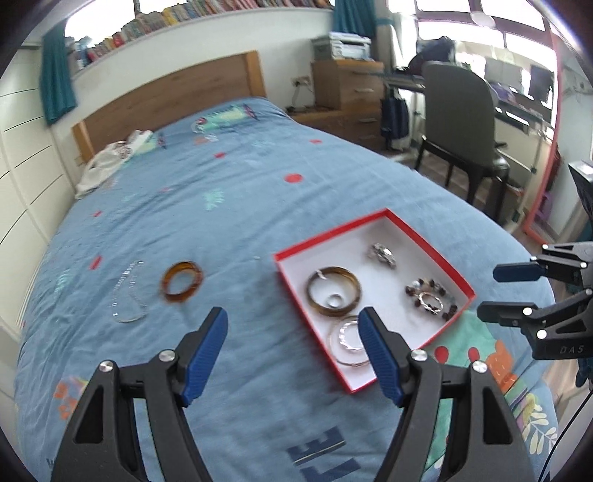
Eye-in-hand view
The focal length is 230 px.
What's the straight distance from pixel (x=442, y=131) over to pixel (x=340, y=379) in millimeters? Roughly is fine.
1137 mm
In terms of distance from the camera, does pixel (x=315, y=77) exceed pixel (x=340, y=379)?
yes
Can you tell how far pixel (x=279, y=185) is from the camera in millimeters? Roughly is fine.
527 mm
